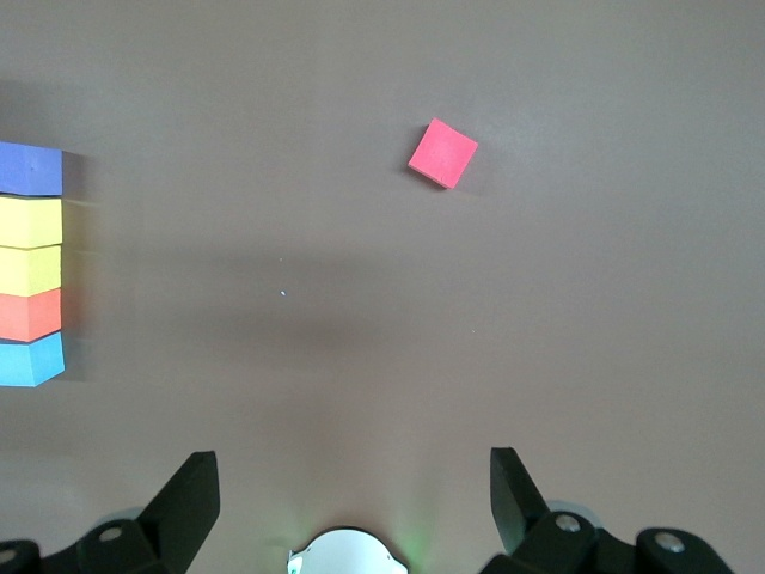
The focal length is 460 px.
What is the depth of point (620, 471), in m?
0.684
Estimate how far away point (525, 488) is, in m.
0.122
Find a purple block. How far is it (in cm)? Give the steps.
Location: (30, 170)
Edge pixels: (31, 146), (31, 195)
Span in the image = 195 - 146 = 49 px
Physical span: about 5.9 cm
Depth = focal length * physical span / span in the image = 460 * 5.9 / 49 = 55.4 cm
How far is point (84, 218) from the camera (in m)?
0.627
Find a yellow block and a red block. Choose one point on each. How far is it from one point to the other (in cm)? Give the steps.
Yellow block: at (30, 272), depth: about 58.5 cm
Red block: at (28, 317), depth: about 59.2 cm
Gap in the image plane: about 5.9 cm
Depth gap = 59.2 - 58.5 = 0.7 cm
Straight-line distance = sqrt(gap in the image plane^2 + depth gap^2) = sqrt(5.9^2 + 0.7^2) = 5.9 cm
